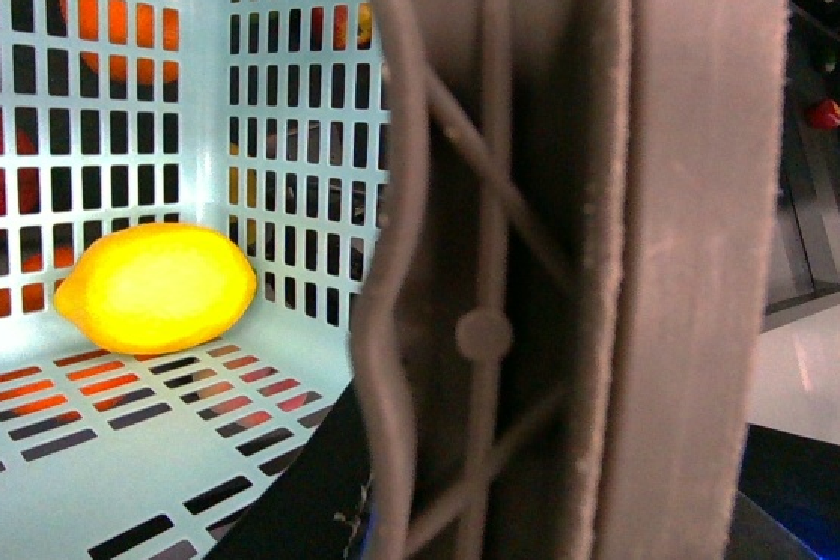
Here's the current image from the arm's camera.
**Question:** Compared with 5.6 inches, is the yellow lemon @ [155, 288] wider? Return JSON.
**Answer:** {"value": false}

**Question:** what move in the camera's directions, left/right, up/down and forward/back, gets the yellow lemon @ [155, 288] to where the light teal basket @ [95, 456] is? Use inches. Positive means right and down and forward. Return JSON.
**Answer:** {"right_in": 0.0, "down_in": 2.3, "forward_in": -1.9}

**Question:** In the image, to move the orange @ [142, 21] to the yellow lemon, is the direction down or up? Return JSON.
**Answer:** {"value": "down"}

